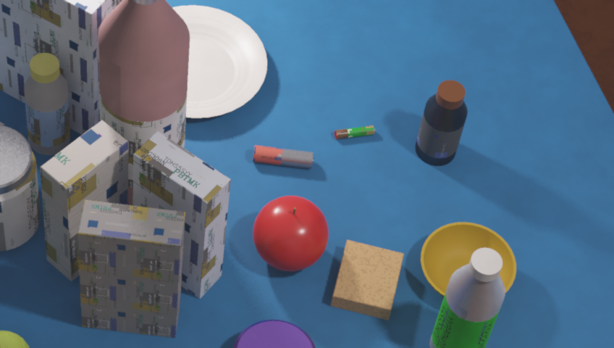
camera to the bottle near (47, 106) distance pls
Round it. 1.6 metres.
How far is the battery near (354, 132) away from point (182, 336)? Round it. 0.3 metres.
what is distance of the battery near (354, 132) to the camera
Round it. 1.7 metres.
farther from camera: point (418, 188) or the box near (130, 267)? Point (418, 188).
I want to know how far the box near (130, 267) is from point (509, 239). Round it. 0.4 metres.
For this image, determine the depth of point (74, 270). Round it. 1.6 metres.
What's the distance from my viewpoint to point (79, 46)? Round it. 1.6 metres.
